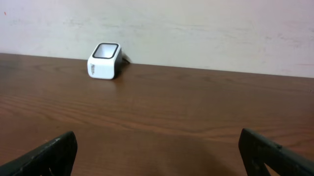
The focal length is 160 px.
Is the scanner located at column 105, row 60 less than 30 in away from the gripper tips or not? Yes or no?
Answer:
Yes.
